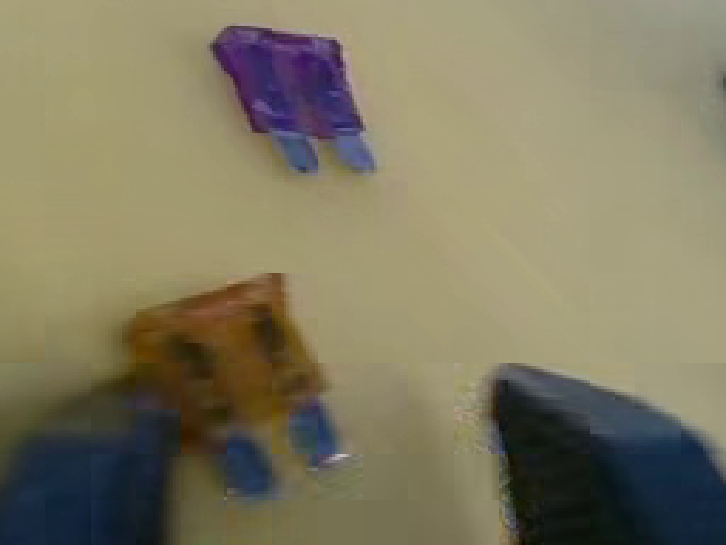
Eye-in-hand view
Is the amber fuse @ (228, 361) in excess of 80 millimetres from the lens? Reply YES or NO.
YES
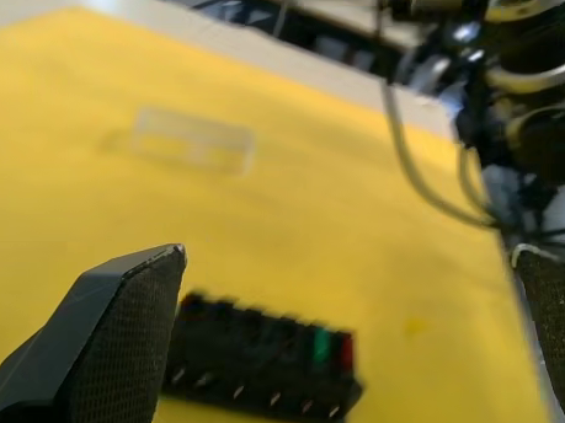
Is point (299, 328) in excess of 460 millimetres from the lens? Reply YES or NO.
NO
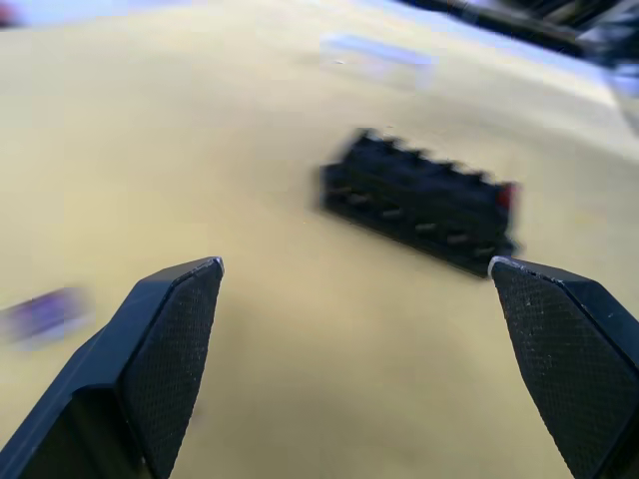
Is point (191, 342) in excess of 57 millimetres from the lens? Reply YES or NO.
YES
